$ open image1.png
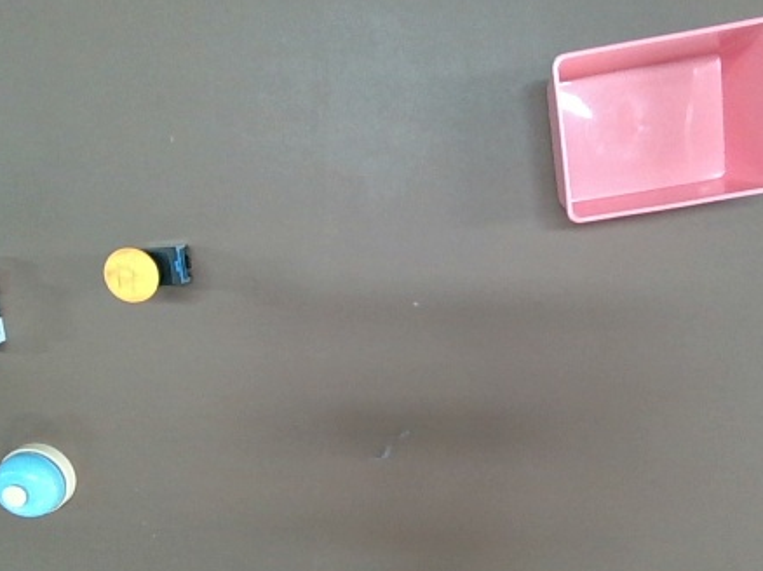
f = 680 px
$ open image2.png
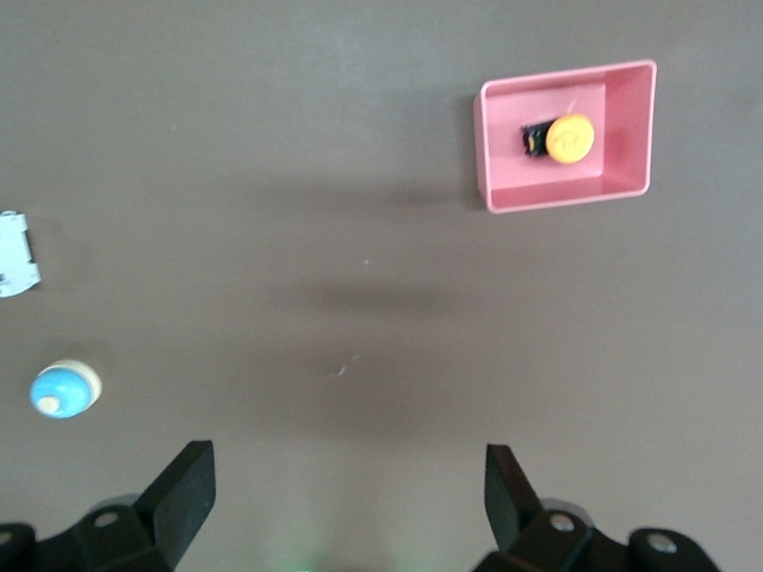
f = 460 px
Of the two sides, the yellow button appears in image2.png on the right.
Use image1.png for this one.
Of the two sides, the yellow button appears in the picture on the left.
